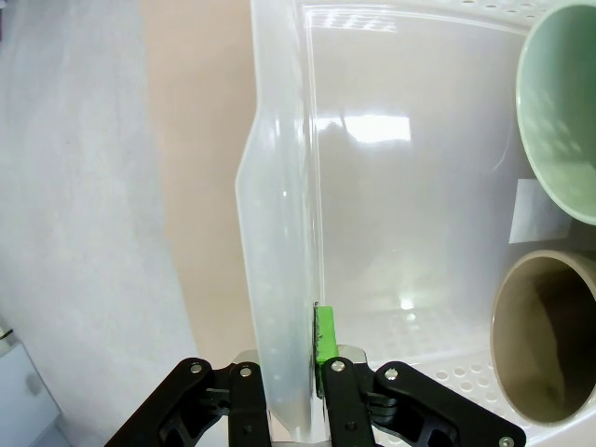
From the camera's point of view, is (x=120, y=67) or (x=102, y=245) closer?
(x=120, y=67)

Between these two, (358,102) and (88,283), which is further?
(88,283)

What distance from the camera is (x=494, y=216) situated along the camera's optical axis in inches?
7.45

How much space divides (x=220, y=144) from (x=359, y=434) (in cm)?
20.4

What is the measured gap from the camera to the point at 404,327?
8.57 inches

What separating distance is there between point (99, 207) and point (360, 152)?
1.183m

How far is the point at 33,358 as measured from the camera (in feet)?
5.117

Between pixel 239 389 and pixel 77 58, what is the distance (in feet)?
4.360

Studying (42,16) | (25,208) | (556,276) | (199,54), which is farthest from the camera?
(25,208)

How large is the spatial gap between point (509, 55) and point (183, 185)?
242 mm

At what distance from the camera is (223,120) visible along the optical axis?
22.4 centimetres

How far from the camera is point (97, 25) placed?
2.938 ft

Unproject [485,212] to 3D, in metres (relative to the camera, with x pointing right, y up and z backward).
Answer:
(0.123, 0.011, -0.189)

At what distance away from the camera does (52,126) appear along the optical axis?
1042mm

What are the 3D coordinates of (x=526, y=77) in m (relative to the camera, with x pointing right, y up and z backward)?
(0.123, 0.080, -0.133)

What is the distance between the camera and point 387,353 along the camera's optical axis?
0.224 m

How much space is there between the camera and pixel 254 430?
0.078 metres
